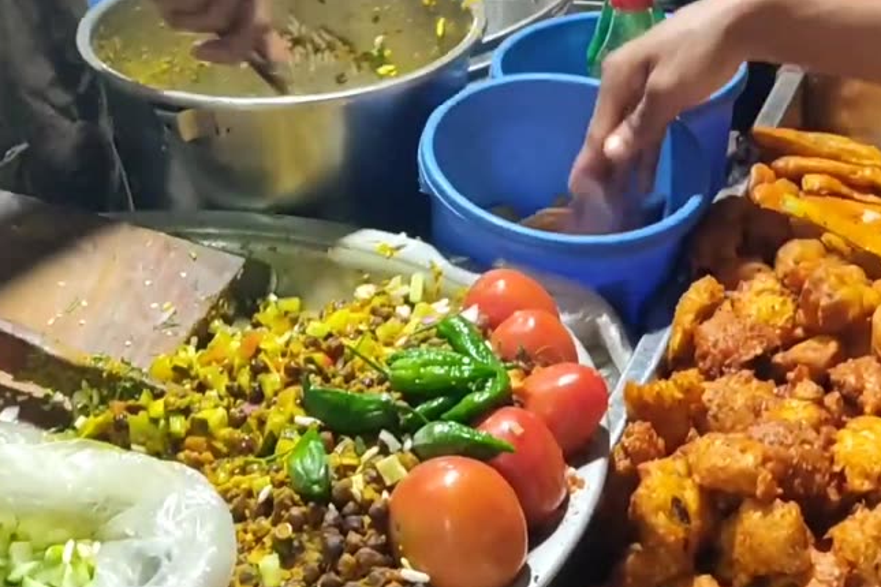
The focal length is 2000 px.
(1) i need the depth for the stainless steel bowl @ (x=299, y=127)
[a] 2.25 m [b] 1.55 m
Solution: [b] 1.55 m
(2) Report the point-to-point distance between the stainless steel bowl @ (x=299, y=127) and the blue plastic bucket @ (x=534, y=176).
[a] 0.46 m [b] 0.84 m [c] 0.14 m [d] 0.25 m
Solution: [d] 0.25 m
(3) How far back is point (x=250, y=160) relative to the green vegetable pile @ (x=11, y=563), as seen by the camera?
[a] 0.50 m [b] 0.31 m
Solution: [b] 0.31 m
